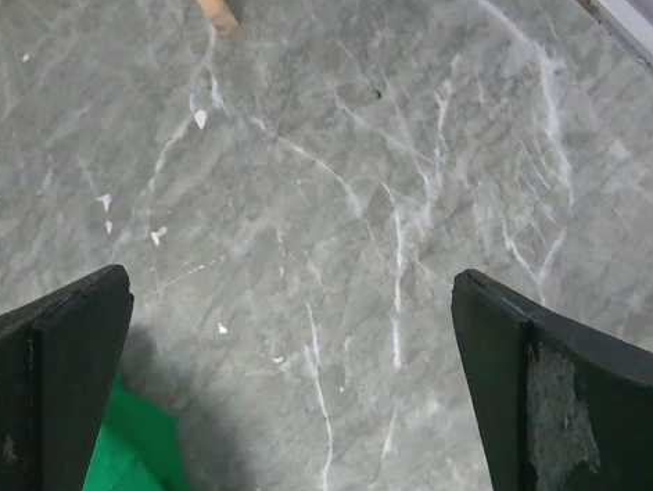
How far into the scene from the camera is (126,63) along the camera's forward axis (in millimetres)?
327

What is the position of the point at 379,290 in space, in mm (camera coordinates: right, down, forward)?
(28, 24, 293)

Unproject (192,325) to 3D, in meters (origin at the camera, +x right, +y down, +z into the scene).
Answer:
(-0.077, 0.045, 0.312)

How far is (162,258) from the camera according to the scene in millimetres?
317

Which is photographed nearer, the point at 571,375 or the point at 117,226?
the point at 571,375

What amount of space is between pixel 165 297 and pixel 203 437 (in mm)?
81

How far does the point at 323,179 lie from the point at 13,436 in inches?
8.89

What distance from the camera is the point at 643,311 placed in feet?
0.88

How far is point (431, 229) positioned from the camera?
289 millimetres

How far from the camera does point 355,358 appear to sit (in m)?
0.29

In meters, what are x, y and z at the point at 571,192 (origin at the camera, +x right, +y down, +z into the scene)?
(0.124, -0.027, 0.276)

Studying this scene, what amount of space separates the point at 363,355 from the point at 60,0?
11.54 inches

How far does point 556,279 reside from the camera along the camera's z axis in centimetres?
27.6

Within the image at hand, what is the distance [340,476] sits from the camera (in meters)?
0.29

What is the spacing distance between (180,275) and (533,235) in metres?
0.19

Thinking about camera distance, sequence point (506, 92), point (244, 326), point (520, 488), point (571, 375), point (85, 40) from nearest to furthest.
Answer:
point (571, 375) < point (520, 488) < point (506, 92) < point (244, 326) < point (85, 40)

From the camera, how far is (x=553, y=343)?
0.09 metres

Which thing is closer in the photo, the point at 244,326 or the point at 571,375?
the point at 571,375

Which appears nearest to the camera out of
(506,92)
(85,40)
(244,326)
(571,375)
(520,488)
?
(571,375)

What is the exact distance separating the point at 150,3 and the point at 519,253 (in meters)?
0.26

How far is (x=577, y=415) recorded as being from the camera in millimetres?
83

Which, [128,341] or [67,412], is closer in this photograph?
[67,412]

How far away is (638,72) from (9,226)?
37.3cm
